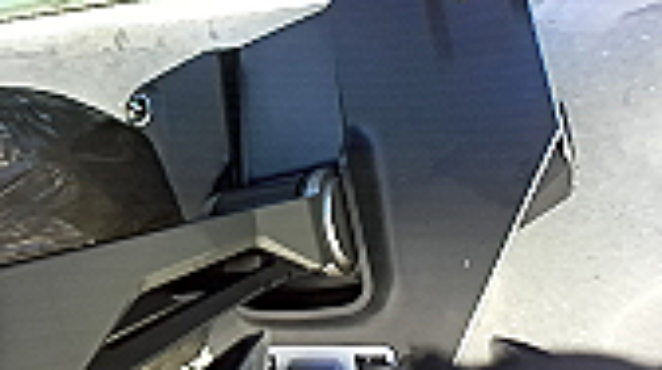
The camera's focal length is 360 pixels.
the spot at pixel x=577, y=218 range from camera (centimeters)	60
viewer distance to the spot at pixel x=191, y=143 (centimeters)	56
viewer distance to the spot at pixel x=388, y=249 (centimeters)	39
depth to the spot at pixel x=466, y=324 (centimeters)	37
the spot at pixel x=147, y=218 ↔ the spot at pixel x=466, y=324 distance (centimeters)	36
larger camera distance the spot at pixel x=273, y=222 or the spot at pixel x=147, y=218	spot at pixel x=147, y=218
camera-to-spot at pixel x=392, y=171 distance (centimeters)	40
